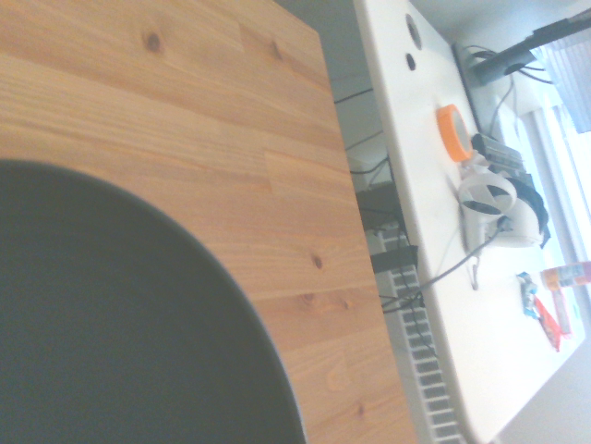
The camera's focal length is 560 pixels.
1. If I drew a straight line from the table at pixel [186, 92] to the spot at pixel [207, 81], how long would it be? Use a full sentence.
A string stretched from the table at pixel [186, 92] to the spot at pixel [207, 81] would measure 36 mm.
2. Depth of the table at pixel [186, 92] from the viewer? Use a full sentence.
The range from the camera to the table at pixel [186, 92] is 455 mm.
3. Is the spot at pixel [128, 46] more remote from the camera than the spot at pixel [207, 81]? (Y/N)
N
4. From the viewpoint of this shot, is the spot at pixel [185, 101] under 700 mm away? (Y/N)
Y
5. From the camera's viewpoint, is the spot at pixel [267, 155] closer in than the spot at pixel [486, 303]? (Y/N)
Y
6. Can you measure the spot at pixel [128, 46] to the spot at pixel [185, 101]? Use a full sentence.
In the real scene, the spot at pixel [128, 46] and the spot at pixel [185, 101] are separated by 60 mm, point to point.
7. depth from camera for the spot at pixel [293, 173]
Use a full sentence.
The camera is separated from the spot at pixel [293, 173] by 570 mm.
8. How far back from the lens is the spot at pixel [366, 393]? Use a full sentence.
The spot at pixel [366, 393] is at a depth of 578 mm.
